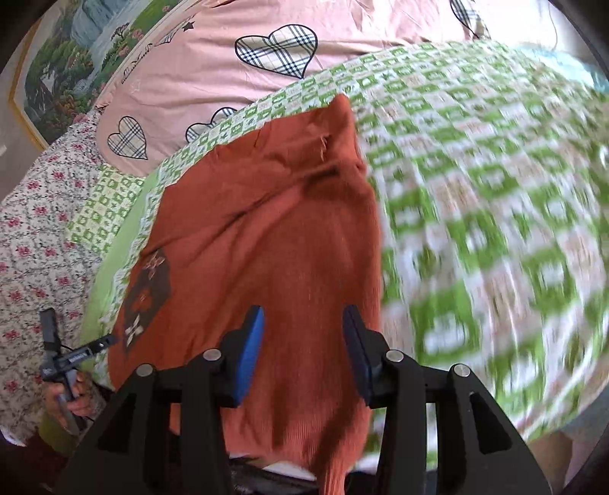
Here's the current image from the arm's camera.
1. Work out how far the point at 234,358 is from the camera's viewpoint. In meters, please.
0.076
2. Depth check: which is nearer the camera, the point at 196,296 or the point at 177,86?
point at 196,296
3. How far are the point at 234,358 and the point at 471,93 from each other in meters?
0.401
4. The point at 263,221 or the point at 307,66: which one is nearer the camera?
point at 263,221
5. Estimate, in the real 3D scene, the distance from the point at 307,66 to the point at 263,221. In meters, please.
0.478
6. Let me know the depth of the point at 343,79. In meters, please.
0.382
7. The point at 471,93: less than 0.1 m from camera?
No
